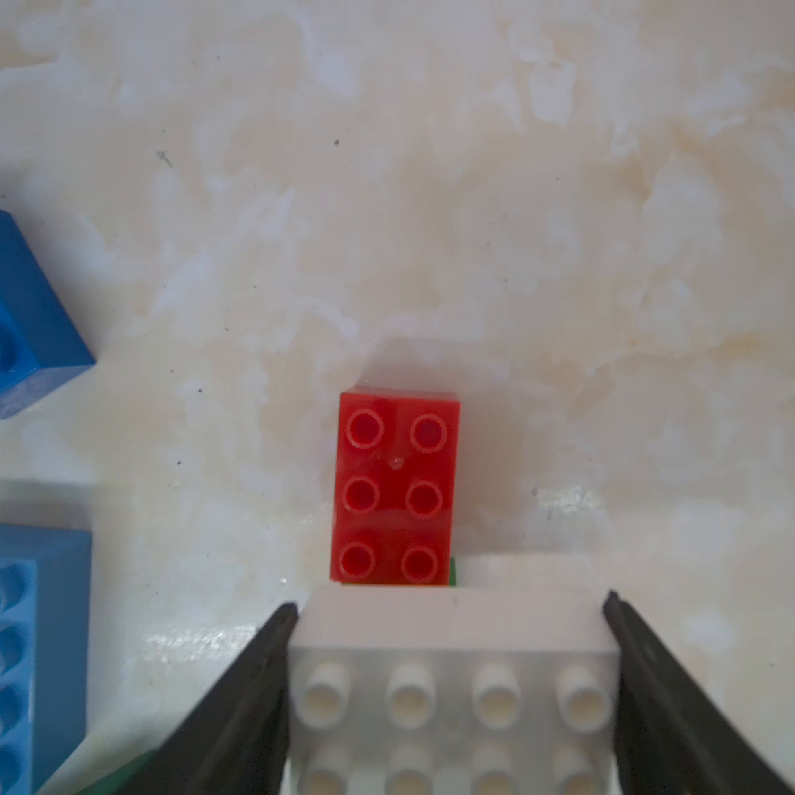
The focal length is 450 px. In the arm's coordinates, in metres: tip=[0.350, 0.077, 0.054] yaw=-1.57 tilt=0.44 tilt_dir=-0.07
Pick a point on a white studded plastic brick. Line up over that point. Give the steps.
White studded plastic brick: pixel (451, 660)
Spot straight below the gripper: (455, 638)
Offset right in the image ≈ -0.001 m
Offset up in the image ≈ 0.007 m, after correcting for the viewing angle (in raw pixels, the point is below the landing spot)
Image right, in the arm's axes = (cos(yaw), sin(yaw)) = (cos(-1.57), sin(-1.57)) = (0.001, -1.000)
Image up, in the arm's axes = (-sin(yaw), cos(yaw)) = (1.000, 0.001)
Move = offset right × image right + offset up × image up = -0.001 × (0.001, -1.000) + 0.007 × (1.000, 0.001) = (0.007, 0.001) m
Target = tip + move = (0.350, 0.077) + (0.007, 0.001) = (0.357, 0.078) m
Length of the move = √(0.007² + 0.001²) = 0.007 m
Lined up to begin with (within 0.02 m)? 0.007 < 0.02, so yes
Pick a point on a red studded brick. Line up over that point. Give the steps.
Red studded brick: pixel (399, 489)
Spot straight below the gripper: (455, 638)
Offset right in the image ≈ -0.014 m
Offset up in the image ≈ 0.024 m
Image right, in the arm's axes = (cos(yaw), sin(yaw)) = (cos(-1.57), sin(-1.57)) = (0.001, -1.000)
Image up, in the arm's axes = (-sin(yaw), cos(yaw)) = (1.000, 0.001)
Move = offset right × image right + offset up × image up = -0.014 × (0.001, -1.000) + 0.024 × (1.000, 0.001) = (0.024, 0.014) m
Target = tip + move = (0.350, 0.077) + (0.024, 0.014) = (0.374, 0.091) m
Length of the move = √(0.024² + 0.014²) = 0.028 m
Lined up to begin with (within 0.02 m)? 0.028 ≥ 0.02, so no
